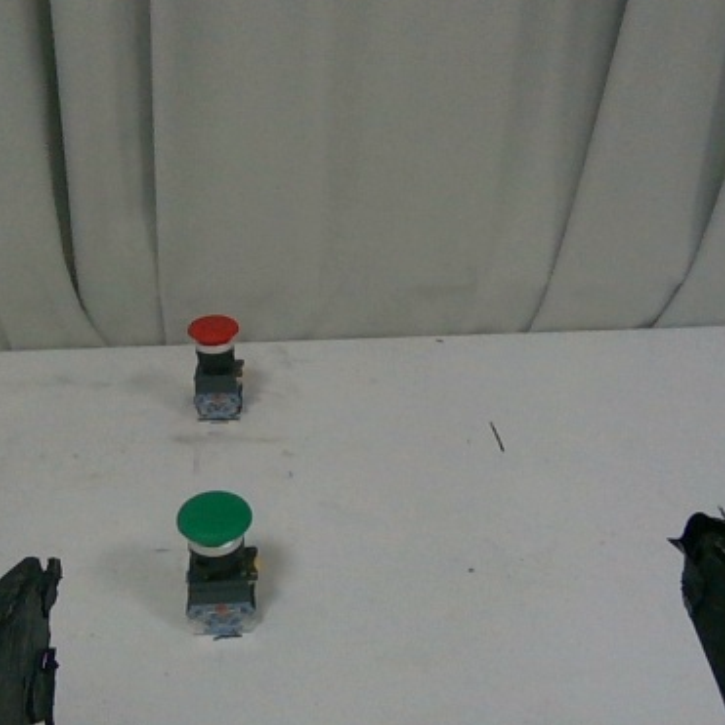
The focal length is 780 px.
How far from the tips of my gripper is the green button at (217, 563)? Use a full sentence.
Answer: The gap from the gripper tips to the green button at (217, 563) is around 30.5 centimetres.
